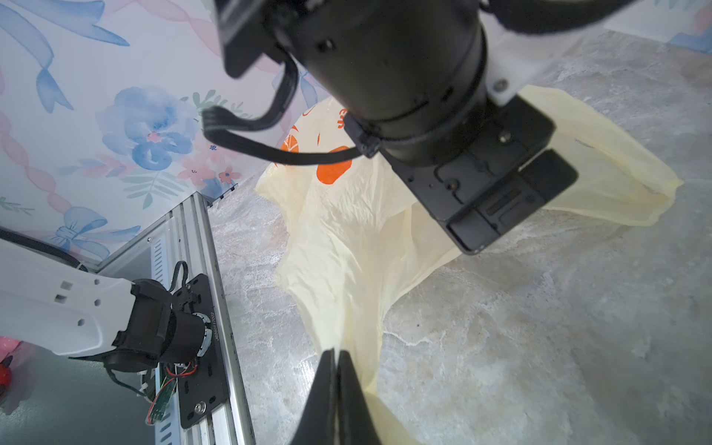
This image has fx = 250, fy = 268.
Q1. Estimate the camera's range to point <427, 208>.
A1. 13.6 cm

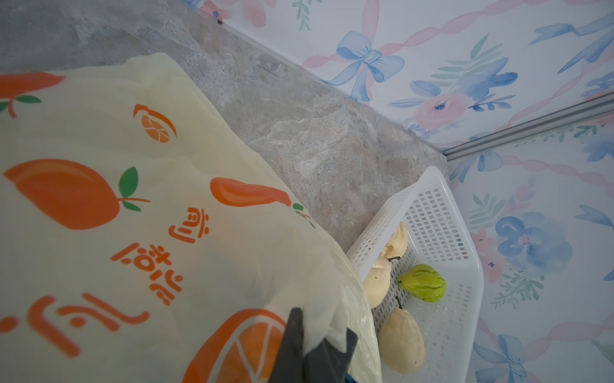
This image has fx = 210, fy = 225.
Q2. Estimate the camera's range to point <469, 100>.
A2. 48.9 cm

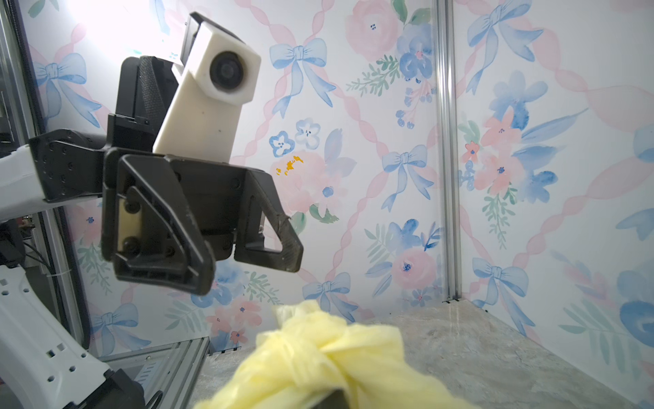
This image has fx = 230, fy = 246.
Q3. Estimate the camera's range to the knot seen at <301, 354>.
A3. 6.9 cm

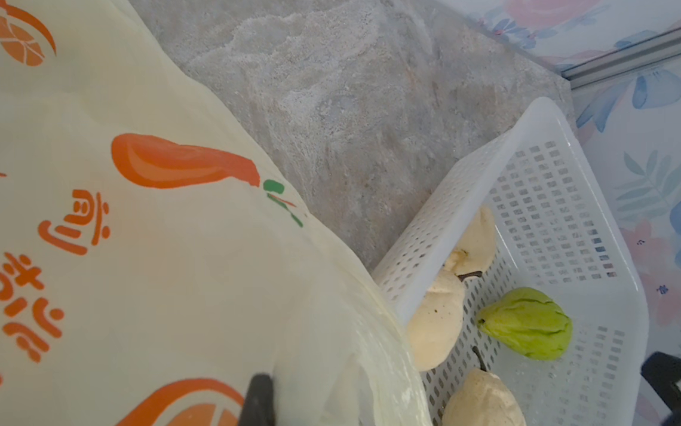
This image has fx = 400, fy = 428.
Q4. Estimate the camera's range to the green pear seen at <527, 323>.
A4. 46.2 cm

